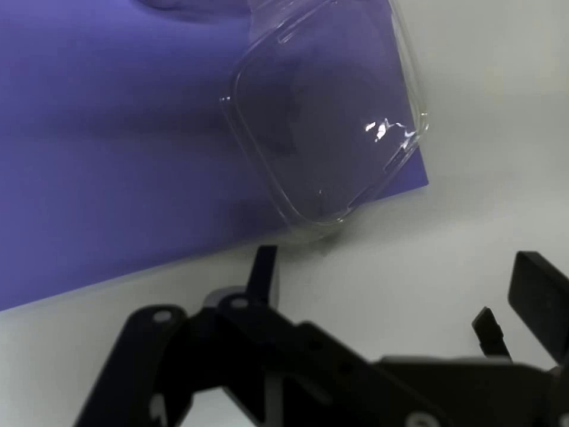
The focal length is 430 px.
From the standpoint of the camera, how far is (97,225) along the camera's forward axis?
0.251m

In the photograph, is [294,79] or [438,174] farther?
[438,174]

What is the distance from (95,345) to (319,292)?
0.483ft

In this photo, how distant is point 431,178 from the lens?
0.380 meters

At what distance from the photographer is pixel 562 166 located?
1.588ft

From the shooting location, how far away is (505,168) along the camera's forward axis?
1.417 feet

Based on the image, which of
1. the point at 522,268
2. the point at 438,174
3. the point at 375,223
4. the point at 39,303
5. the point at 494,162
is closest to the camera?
the point at 522,268

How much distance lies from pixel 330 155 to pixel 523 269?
0.653 feet

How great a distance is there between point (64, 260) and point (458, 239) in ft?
1.035

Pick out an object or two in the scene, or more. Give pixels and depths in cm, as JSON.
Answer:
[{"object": "rectangular purple sheet", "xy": [100, 178], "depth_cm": 25.3}]

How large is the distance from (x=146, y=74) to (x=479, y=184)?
31.2 cm

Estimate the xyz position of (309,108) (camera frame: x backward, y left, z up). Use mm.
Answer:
(-322, -19, 77)

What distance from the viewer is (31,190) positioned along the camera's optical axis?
0.238 metres

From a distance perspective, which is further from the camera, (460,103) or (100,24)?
(460,103)

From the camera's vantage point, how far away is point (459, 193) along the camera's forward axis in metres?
0.396

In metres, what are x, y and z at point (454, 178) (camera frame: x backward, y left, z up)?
(-0.394, -0.159, 0.033)

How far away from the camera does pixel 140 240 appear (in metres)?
0.261

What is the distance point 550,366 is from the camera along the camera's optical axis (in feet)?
1.458
